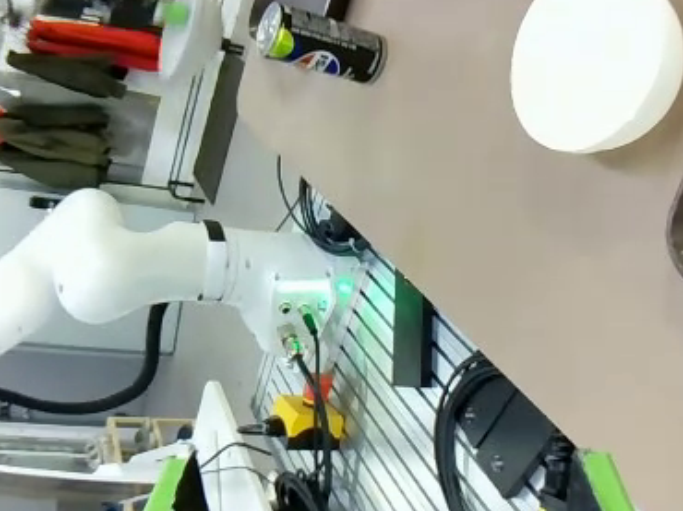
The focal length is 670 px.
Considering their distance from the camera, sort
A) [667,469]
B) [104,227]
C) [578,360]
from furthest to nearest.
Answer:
[104,227]
[578,360]
[667,469]

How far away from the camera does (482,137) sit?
48.5 centimetres

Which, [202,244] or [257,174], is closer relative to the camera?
[202,244]

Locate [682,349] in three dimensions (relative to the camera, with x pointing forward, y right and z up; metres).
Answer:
(0.315, 0.177, -0.048)

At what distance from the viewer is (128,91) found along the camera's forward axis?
3691 mm

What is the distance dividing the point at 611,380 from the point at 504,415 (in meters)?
0.270

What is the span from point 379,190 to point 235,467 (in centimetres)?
66.8

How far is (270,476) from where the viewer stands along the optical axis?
0.996 m

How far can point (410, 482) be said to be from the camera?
0.758 m

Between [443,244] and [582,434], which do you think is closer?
[582,434]

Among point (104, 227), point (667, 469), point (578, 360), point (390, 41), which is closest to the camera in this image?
point (667, 469)

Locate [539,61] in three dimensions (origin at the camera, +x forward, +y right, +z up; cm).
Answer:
(36.5, 11.3, 11.3)

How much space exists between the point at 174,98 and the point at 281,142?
10.500 ft

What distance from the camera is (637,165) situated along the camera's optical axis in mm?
355

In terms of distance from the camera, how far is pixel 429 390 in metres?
0.749

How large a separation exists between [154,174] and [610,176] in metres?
3.885

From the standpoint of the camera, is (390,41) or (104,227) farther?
(104,227)

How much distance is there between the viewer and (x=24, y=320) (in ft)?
2.579

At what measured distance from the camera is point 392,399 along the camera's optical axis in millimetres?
814

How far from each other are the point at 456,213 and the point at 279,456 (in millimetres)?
630

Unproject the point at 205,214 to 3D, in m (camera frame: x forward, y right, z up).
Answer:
(3.938, -0.809, 0.244)

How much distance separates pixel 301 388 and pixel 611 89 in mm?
732

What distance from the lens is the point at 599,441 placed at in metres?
0.356
